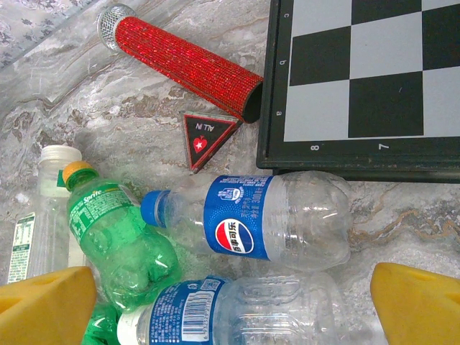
Which horizontal direction in the frame should the gripper slide to get away from the checkerboard located at column 366, row 79? left
does moving the red glittery cylinder to the blue-labelled Pepsi bottle located at column 272, row 223 mean bringing it closer to the camera or farther from the camera? closer
Is the end effector offset to the right relative to the red glittery cylinder? yep
If the green Sprite bottle located at column 118, row 240 were slid to the checkerboard located at column 366, row 79, which way would it move in the image, down or up? up
